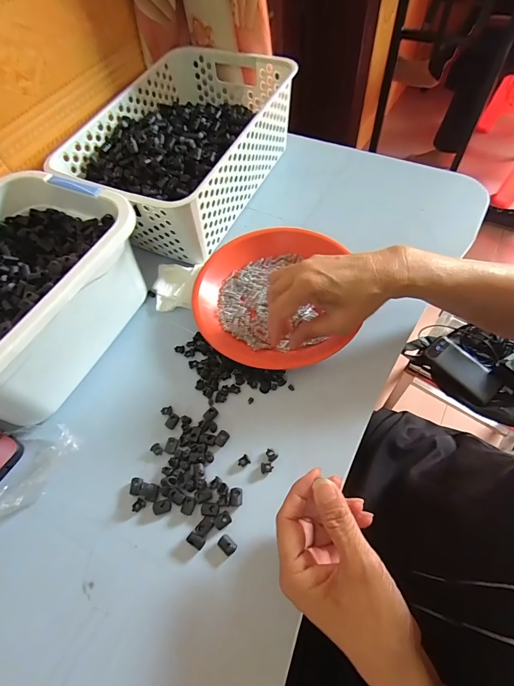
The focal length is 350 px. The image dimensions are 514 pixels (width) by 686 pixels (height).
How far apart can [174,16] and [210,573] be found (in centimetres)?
66.5

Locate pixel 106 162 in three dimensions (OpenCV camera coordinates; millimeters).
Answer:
(-189, -227, 442)

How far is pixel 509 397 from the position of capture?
27.73 inches

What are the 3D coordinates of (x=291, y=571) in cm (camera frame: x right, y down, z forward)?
(2.3, 15.5, 23.9)

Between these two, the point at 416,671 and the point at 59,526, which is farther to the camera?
the point at 59,526

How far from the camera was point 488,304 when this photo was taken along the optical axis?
33.6 centimetres

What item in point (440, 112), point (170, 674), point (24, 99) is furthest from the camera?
point (440, 112)

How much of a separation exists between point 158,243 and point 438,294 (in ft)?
1.061

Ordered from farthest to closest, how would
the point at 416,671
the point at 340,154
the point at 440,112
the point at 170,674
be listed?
the point at 440,112, the point at 340,154, the point at 170,674, the point at 416,671

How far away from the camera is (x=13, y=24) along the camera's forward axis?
35.5 centimetres

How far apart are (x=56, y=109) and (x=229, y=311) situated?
31.7cm

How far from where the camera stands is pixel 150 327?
41.9cm

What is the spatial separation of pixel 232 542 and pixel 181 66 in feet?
2.084

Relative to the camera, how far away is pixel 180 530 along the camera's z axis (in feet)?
0.992

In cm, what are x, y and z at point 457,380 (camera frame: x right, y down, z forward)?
(40.8, 7.5, 71.8)

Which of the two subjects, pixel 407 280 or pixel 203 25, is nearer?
pixel 407 280

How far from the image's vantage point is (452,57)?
1.174 m

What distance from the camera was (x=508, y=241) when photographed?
126.4 cm

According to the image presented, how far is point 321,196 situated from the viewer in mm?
583

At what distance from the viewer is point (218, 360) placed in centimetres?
39.0

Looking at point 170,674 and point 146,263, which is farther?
point 146,263

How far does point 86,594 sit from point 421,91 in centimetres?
195.1

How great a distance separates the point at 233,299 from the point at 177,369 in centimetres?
10.8
